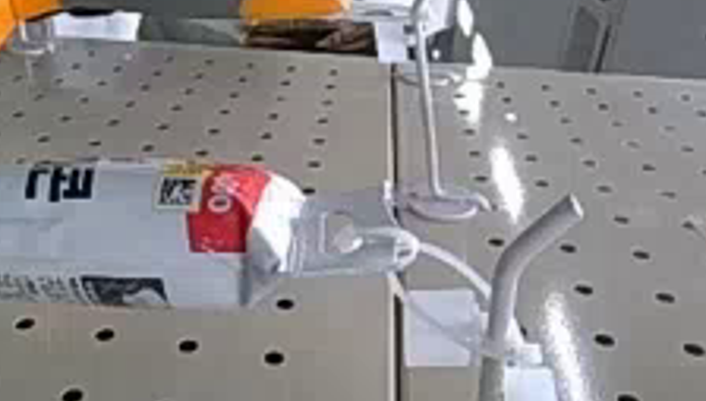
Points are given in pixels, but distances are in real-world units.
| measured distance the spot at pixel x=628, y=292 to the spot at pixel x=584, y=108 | 196 mm |
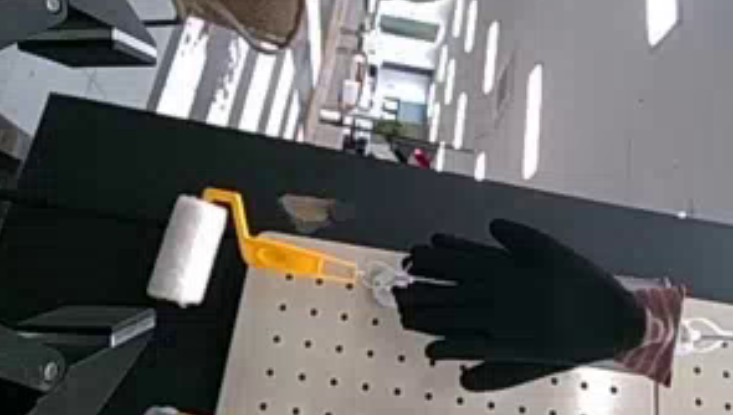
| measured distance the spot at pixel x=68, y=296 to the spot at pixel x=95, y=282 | 27 mm |
